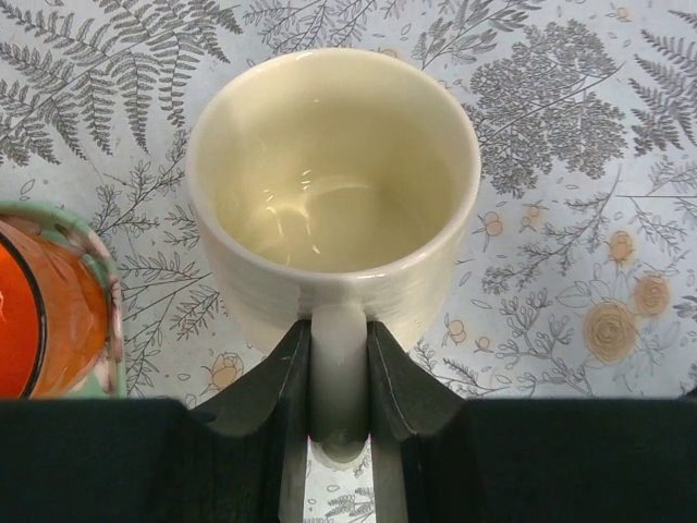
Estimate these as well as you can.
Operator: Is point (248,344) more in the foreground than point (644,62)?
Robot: Yes
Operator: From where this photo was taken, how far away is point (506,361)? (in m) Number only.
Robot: 0.284
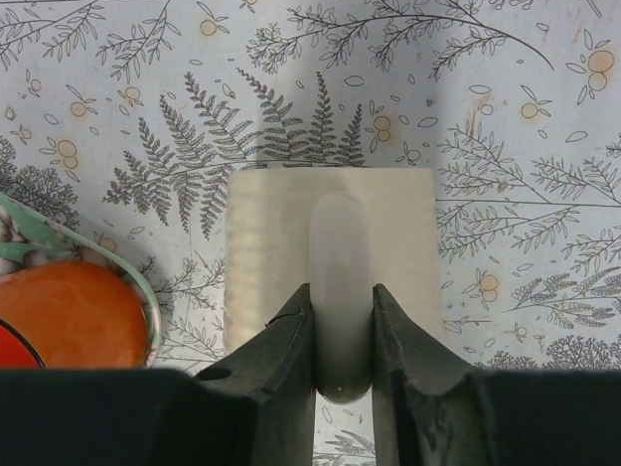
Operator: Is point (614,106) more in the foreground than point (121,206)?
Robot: Yes
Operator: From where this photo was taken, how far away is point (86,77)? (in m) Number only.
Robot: 0.250
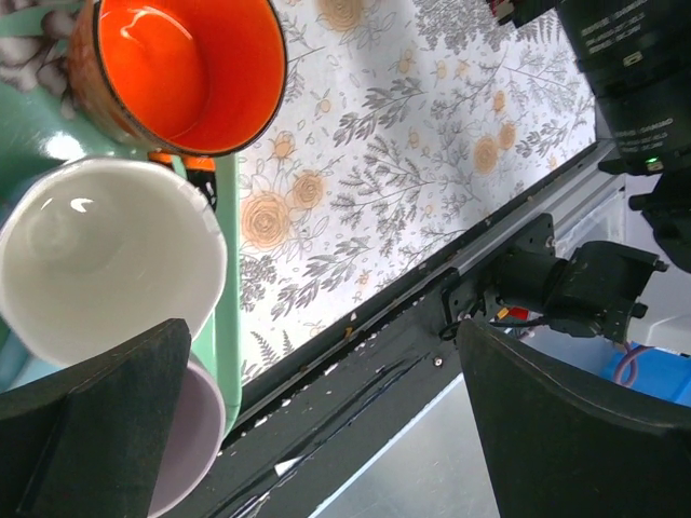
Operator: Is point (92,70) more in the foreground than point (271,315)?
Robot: Yes
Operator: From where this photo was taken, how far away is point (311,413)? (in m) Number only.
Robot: 0.396
